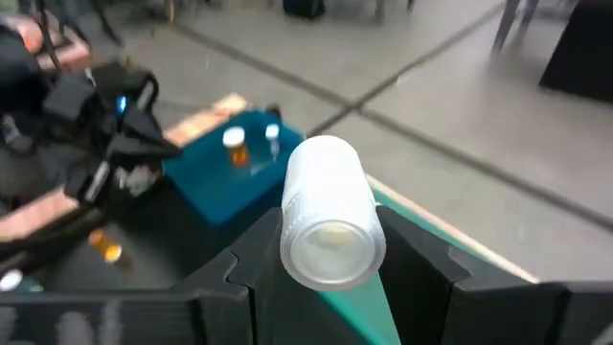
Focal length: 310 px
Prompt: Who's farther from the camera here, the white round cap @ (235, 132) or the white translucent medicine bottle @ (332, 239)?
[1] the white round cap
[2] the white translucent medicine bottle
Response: 1

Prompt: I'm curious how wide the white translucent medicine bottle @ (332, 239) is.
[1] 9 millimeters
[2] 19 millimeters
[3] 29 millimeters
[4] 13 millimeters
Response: 3

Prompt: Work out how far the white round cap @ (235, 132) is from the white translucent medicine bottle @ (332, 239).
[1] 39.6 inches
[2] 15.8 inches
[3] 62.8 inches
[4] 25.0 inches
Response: 4

